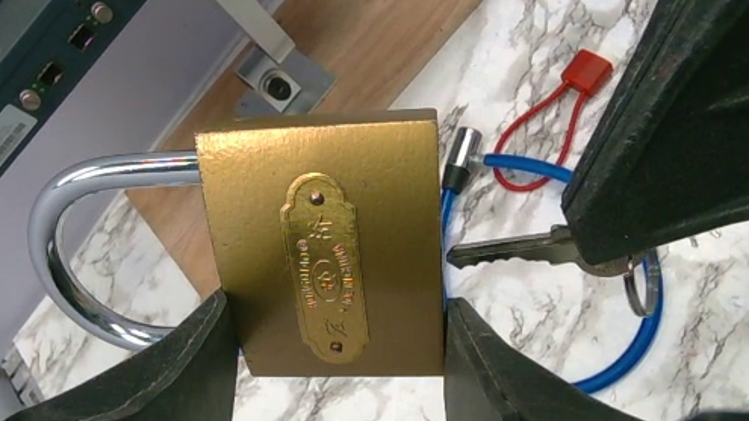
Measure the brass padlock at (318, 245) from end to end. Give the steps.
Physical span ~ 4.9 cm
Edge pixels: (214, 249), (439, 242)
Span in the image = sqrt((439 - 214)**2 + (249 - 242)**2) = 225 px
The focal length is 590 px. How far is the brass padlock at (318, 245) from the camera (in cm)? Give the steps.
Distance from the camera = focal length * physical span / span in the image = 590 * 4.9 / 225 = 12.8 cm
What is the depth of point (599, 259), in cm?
12.4
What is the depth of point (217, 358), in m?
0.107
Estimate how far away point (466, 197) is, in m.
0.549
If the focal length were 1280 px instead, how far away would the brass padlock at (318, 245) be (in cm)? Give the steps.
Distance from the camera = focal length * physical span / span in the image = 1280 * 4.9 / 225 = 27.9 cm
